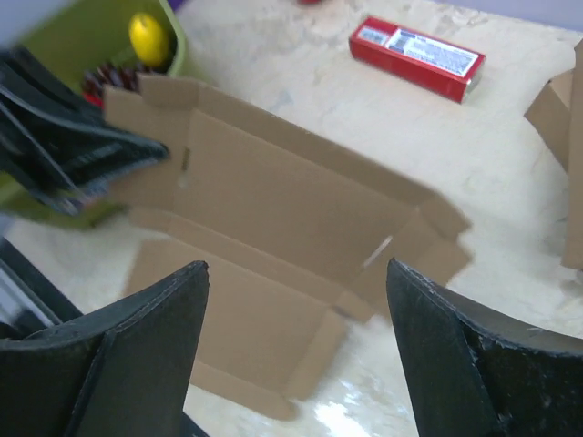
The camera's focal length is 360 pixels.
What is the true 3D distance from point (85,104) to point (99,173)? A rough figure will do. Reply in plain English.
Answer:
Roughly 5 cm in a straight line.
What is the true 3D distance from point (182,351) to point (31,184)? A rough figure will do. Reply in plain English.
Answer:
Roughly 23 cm in a straight line.
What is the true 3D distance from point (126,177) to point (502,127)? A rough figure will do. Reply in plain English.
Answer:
Roughly 45 cm in a straight line.
